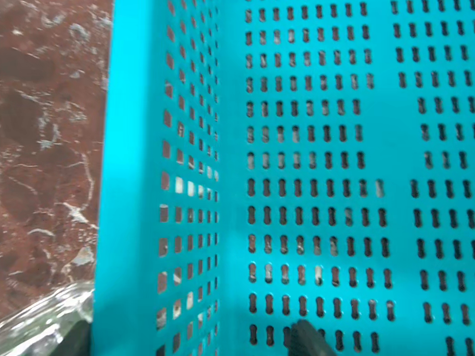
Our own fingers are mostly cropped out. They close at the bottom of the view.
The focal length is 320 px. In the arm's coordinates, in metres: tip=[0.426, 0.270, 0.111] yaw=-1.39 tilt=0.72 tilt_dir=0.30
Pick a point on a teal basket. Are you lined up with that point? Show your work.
Teal basket: pixel (381, 129)
Where the gripper would land, going straight down: (202, 306)
Error right in the image: about 0.102 m
Error up in the image: about 0.085 m
Image right, in the arm's axes = (cos(yaw), sin(yaw)) = (cos(-1.39), sin(-1.39)) = (0.180, -0.984)
Image up, in the arm's axes = (-sin(yaw), cos(yaw)) = (0.984, 0.180)
Move = error right * image right + error up * image up = 0.102 * (0.180, -0.984) + 0.085 * (0.984, 0.180) = (0.102, -0.085) m
New position = tip + move = (0.426, 0.270) + (0.102, -0.085) = (0.528, 0.185) m
Length of the move = sqrt(0.102^2 + (-0.085)^2) = 0.133 m
Lined up (within 0.02 m)? 0.133 >= 0.02, so no
